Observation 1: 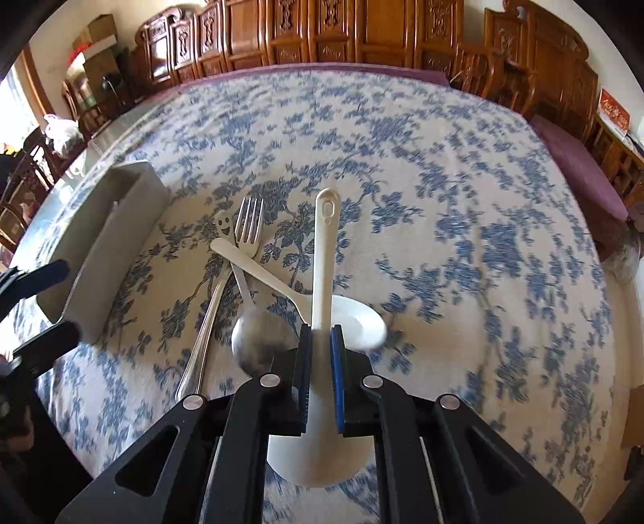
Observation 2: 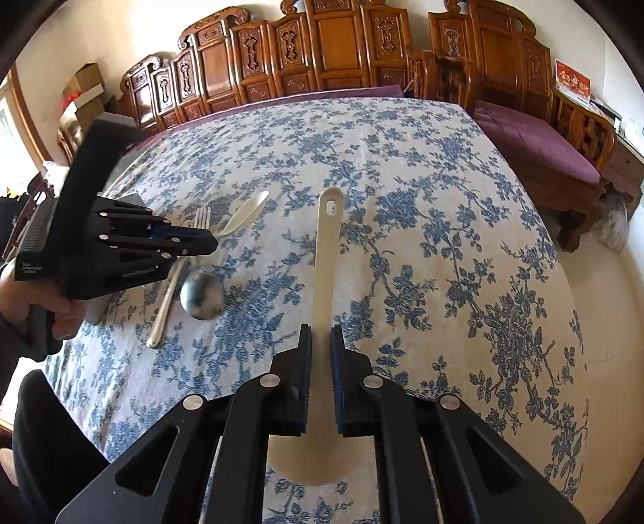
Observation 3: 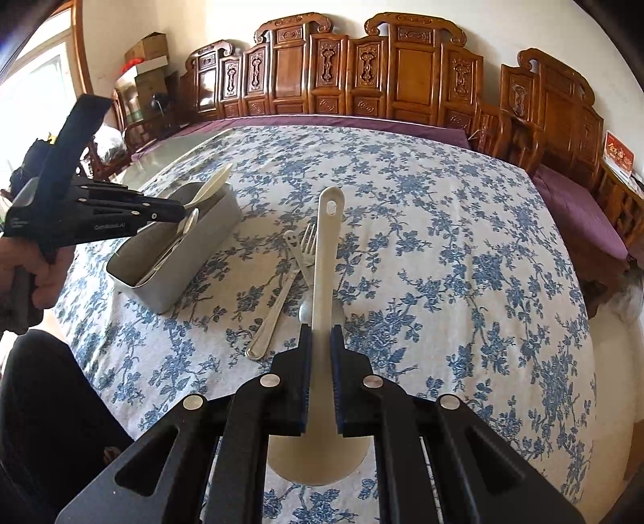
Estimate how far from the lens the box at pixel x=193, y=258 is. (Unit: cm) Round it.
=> Around 28 cm.
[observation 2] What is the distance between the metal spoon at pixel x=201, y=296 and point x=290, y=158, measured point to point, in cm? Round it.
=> 25 cm
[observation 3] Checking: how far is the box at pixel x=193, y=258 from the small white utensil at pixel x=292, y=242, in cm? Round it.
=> Just about 13 cm.
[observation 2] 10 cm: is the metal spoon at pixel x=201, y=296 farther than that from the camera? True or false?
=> True
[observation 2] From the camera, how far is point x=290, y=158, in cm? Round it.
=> The depth is 35 cm.
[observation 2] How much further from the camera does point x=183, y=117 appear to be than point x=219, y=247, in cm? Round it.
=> Roughly 95 cm farther from the camera.
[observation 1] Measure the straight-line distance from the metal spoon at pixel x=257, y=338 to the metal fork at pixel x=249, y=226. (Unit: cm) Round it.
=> Around 10 cm.
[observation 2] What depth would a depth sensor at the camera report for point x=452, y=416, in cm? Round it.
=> Roughly 6 cm.
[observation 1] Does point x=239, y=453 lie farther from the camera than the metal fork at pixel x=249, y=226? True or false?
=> False
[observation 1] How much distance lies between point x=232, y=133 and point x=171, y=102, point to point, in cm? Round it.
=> Straight line: 44 cm.
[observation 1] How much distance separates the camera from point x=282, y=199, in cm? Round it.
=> Close to 23 cm.
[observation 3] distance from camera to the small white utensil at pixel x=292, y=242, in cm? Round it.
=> About 31 cm.
